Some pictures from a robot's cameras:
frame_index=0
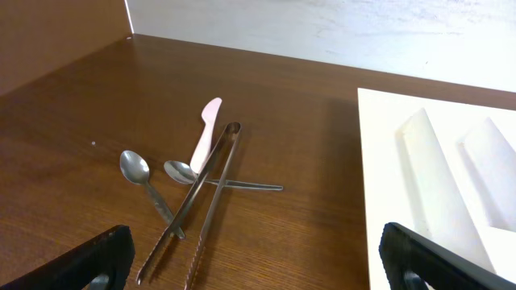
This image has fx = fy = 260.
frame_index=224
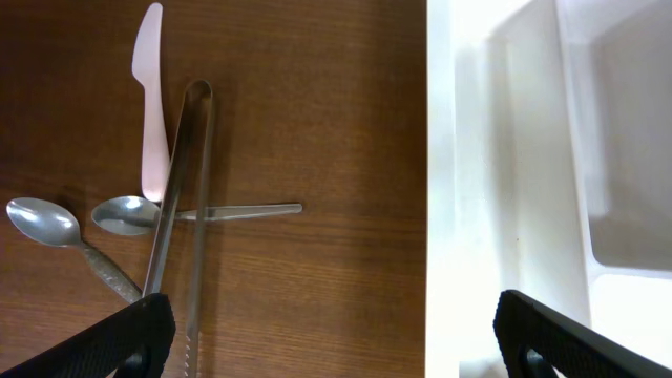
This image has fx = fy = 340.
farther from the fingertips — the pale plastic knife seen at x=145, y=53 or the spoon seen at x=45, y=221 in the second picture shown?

pale plastic knife

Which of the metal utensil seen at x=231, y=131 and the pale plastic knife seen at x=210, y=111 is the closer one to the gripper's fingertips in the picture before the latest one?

metal utensil

